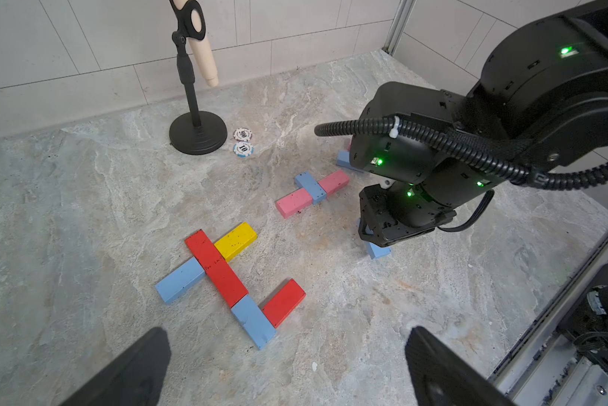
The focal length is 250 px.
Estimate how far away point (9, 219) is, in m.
0.384
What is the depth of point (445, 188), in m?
0.232
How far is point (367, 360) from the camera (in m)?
0.323
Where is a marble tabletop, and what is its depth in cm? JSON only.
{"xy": [57, 210], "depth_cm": 40.0}
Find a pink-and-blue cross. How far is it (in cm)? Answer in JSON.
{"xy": [313, 191], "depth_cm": 45.1}
